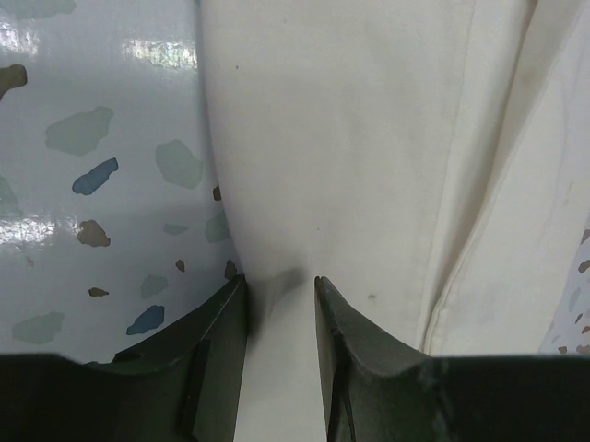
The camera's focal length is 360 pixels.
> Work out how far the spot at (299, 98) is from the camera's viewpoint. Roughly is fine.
Approximately 0.14 meters.
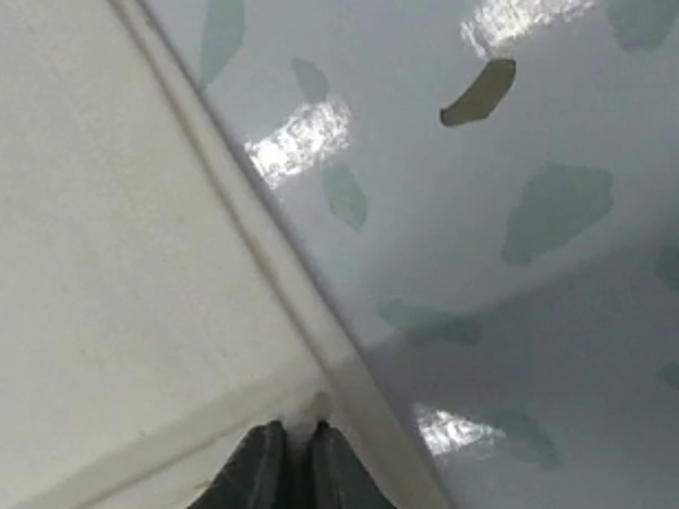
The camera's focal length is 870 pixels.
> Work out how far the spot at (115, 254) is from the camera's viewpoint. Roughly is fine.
Approximately 0.17 meters.
